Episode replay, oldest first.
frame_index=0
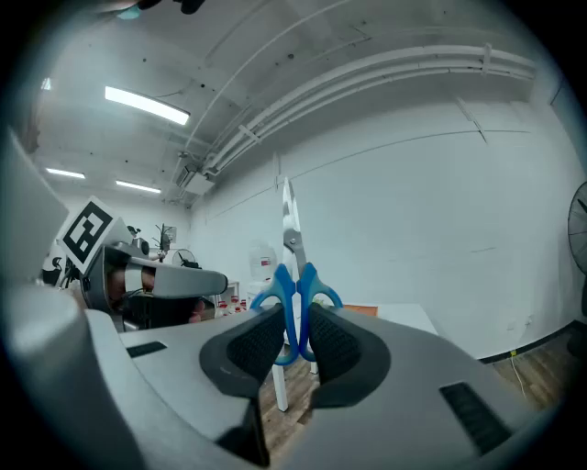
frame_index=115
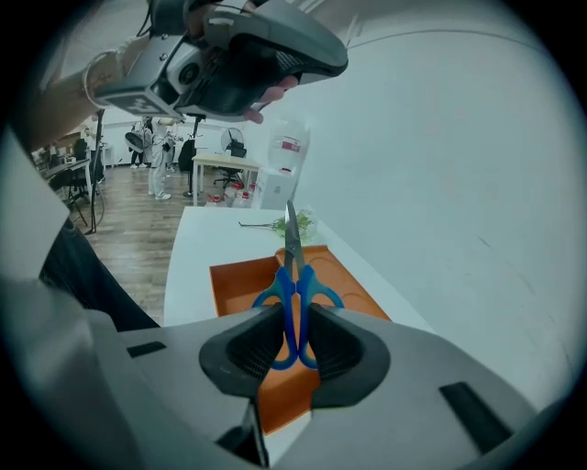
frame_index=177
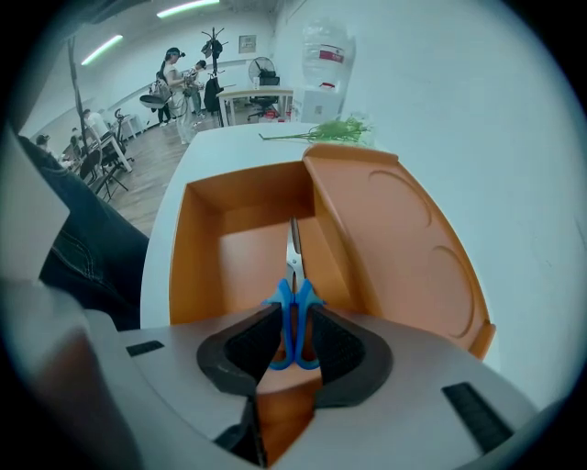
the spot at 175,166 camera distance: 1.29 meters.
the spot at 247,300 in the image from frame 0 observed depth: 1.55 meters.
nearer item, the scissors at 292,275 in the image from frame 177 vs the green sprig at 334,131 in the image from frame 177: The scissors.
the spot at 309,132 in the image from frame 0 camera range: 1.64 meters.
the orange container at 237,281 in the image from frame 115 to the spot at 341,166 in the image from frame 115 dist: 0.88 meters.
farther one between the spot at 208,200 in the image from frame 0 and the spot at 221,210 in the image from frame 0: The spot at 208,200 in the image from frame 0.
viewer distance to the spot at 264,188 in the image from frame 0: 2.04 meters.
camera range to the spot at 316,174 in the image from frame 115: 1.01 meters.
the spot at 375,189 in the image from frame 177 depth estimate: 0.13 meters.
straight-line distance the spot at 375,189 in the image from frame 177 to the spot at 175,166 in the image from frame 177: 2.12 meters.
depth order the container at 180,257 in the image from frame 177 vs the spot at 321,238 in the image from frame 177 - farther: The spot at 321,238 in the image from frame 177.
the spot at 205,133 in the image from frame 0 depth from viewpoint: 1.91 meters.
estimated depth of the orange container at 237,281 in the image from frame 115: 0.26 meters.
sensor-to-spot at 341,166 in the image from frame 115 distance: 0.81 meters.
